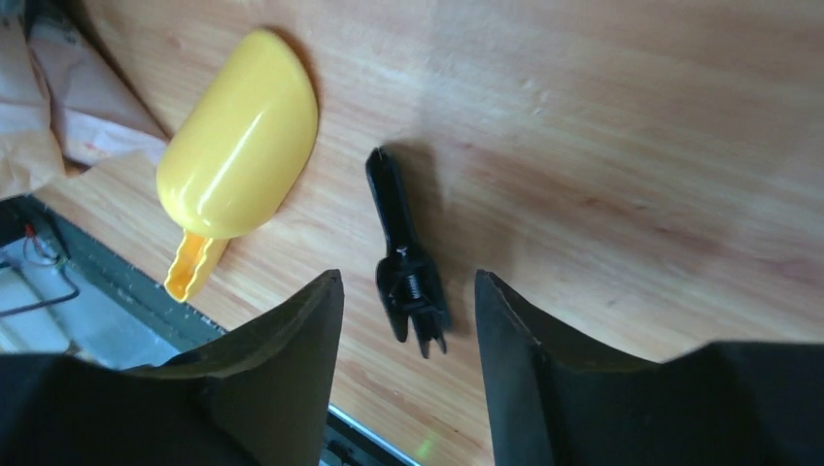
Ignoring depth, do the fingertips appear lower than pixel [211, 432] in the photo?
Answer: No.
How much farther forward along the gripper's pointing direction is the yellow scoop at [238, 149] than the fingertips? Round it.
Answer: Looks like 0.06 m.
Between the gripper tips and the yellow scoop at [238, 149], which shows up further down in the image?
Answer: In the image, the gripper tips appear further down.
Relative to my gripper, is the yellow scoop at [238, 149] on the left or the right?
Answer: Left, judging by the image.
